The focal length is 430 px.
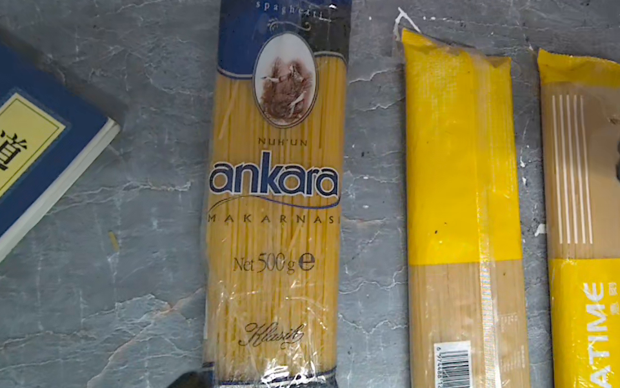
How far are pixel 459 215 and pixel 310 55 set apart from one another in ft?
0.448

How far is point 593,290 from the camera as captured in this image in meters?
0.282

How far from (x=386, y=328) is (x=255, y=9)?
0.208 metres

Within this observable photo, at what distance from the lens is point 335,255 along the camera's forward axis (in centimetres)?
27.3

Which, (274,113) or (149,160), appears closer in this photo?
(274,113)

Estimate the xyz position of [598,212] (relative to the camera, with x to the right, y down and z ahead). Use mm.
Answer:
(217, 14, 288)

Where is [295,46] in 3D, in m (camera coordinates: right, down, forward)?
(-0.007, -0.086, 0.273)

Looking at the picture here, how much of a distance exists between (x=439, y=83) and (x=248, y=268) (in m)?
0.164

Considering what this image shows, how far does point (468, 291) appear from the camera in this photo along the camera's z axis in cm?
27.6

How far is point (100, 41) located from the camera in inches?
11.56

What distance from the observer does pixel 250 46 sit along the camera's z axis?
272 millimetres

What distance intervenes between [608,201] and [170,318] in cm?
30.8

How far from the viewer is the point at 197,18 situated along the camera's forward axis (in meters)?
0.299

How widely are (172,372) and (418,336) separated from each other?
0.471 ft

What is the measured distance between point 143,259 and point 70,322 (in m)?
0.044

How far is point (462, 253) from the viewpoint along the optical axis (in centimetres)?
27.8

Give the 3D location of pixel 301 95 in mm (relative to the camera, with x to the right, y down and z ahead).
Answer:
(-3, -56, 269)

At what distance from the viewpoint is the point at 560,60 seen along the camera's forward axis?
0.310 meters

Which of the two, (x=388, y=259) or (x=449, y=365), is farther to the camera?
(x=388, y=259)

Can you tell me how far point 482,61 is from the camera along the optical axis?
0.954 ft

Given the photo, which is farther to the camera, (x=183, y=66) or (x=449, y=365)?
(x=183, y=66)
